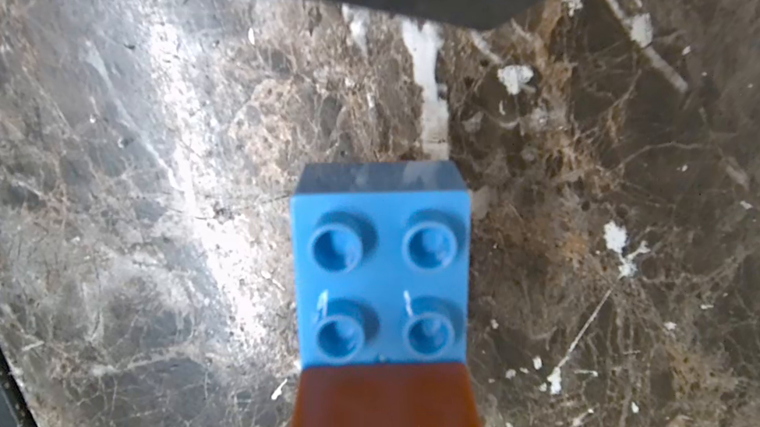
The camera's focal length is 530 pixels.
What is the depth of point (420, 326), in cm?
9.7
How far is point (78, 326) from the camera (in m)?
0.184
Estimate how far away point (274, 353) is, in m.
0.188
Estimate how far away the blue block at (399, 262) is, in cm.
9.5
